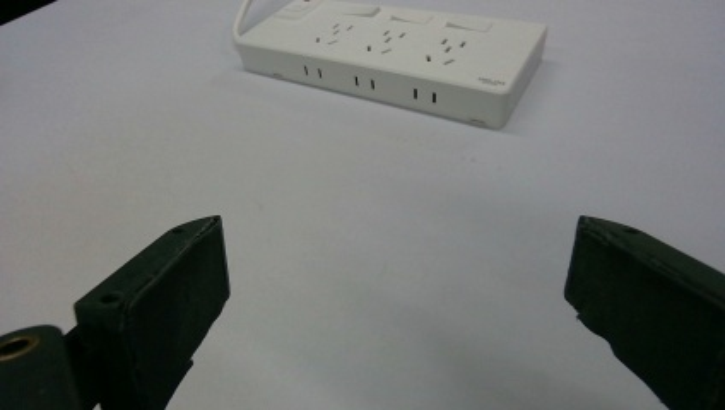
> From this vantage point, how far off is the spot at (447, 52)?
23.6 centimetres
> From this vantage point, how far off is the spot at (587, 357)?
13.1 centimetres
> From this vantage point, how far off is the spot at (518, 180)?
18.8 centimetres
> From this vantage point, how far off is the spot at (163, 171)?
23.2 centimetres
